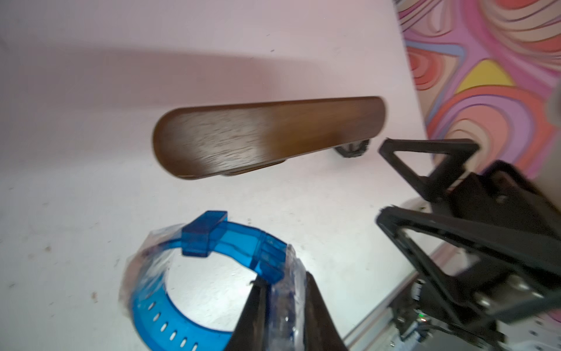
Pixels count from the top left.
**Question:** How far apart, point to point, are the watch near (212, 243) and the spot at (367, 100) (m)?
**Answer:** Estimated: 0.205 m.

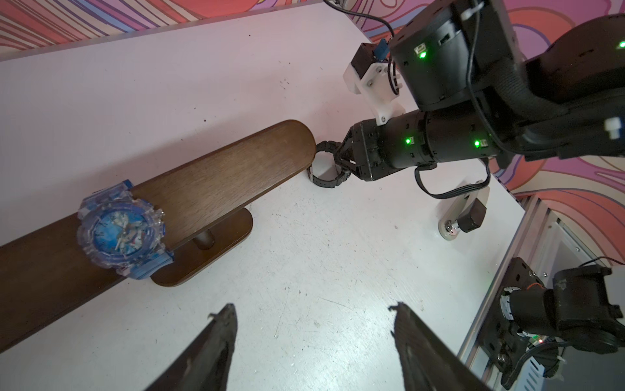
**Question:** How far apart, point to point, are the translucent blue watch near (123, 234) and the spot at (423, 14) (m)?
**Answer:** Estimated: 0.244 m.

